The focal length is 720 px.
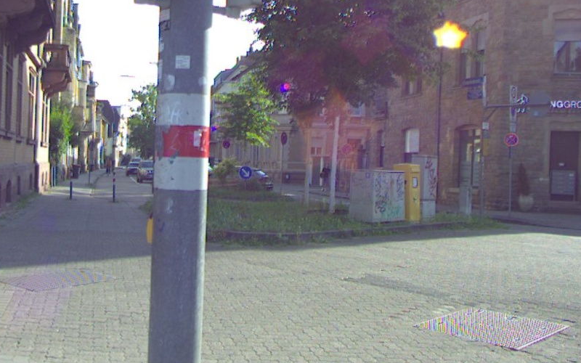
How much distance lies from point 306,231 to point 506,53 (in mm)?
20347

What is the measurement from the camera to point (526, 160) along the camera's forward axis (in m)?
29.9

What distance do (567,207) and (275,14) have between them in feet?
53.8

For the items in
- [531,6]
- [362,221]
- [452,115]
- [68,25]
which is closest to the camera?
[362,221]

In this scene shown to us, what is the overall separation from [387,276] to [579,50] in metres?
27.4

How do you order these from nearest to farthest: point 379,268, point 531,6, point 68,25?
point 379,268 → point 531,6 → point 68,25

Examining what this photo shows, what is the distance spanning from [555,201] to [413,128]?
9192mm

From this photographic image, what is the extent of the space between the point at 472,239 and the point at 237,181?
20536 millimetres

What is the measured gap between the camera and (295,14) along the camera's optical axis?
17.3m

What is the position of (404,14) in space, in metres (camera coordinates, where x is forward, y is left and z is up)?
(18.10, -2.62, 3.83)

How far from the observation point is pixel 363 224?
1406 cm

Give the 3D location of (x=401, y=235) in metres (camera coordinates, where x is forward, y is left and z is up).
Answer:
(13.98, -1.94, -0.95)

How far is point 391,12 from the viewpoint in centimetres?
1724

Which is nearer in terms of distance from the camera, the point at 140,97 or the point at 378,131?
the point at 378,131

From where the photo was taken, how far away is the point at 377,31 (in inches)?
673

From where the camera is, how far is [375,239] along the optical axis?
1292 centimetres

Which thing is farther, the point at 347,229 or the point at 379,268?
the point at 347,229

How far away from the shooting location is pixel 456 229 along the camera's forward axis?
1686cm

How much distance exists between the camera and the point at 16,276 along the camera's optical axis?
7160 mm

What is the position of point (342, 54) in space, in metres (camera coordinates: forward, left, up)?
(18.54, -1.21, 3.04)

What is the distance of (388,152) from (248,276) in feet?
107

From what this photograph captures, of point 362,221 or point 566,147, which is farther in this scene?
point 566,147

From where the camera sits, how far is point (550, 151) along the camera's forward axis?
30.1 meters
